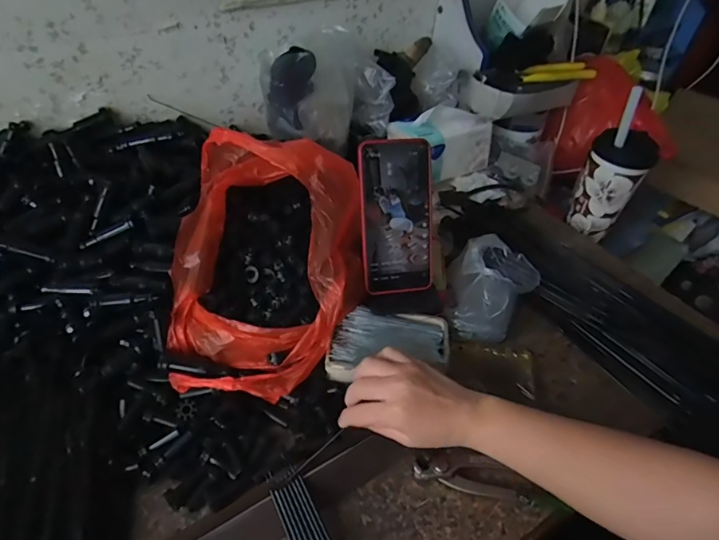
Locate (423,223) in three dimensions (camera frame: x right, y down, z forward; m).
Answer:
(0.069, -0.050, 0.501)

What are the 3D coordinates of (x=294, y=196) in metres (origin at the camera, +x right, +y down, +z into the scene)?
(-0.082, -0.092, 0.580)

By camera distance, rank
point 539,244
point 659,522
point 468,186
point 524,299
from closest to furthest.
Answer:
point 659,522, point 524,299, point 539,244, point 468,186

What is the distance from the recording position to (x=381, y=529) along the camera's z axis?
39.7cm

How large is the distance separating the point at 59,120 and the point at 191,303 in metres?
0.346

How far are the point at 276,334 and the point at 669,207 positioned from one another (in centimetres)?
92.4

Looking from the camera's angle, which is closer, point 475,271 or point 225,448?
point 225,448

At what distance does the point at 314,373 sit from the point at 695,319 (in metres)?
0.473

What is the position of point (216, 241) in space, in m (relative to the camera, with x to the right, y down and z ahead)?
(-0.158, -0.031, 0.513)

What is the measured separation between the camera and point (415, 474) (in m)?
0.423

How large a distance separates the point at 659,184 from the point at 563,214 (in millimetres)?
287

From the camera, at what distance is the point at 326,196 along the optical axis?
506 mm

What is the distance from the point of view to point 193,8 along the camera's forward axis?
0.608 m

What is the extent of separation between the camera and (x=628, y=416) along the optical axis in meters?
0.484

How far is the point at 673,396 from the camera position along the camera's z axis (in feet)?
1.623

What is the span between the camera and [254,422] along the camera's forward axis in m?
0.454

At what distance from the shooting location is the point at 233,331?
450mm

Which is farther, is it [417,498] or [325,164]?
[325,164]

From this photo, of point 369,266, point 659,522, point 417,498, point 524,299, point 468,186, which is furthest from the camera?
point 468,186

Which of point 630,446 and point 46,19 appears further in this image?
point 46,19

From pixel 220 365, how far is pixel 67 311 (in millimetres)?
176

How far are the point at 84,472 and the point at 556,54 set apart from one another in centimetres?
94.5

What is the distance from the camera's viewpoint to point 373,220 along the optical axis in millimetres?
494
